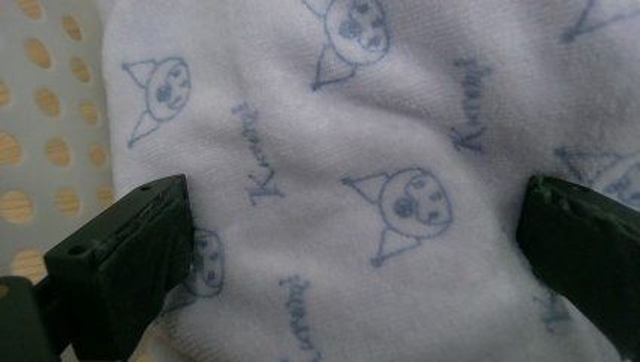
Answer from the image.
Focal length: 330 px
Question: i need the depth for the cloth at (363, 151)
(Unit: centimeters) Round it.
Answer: 8

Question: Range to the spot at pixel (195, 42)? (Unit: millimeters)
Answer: 86

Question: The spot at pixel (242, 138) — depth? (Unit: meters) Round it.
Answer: 0.08

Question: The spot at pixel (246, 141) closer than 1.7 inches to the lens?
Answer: no

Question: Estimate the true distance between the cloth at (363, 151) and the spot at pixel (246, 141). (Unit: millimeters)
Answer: 29

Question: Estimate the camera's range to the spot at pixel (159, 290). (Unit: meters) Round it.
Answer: 0.07

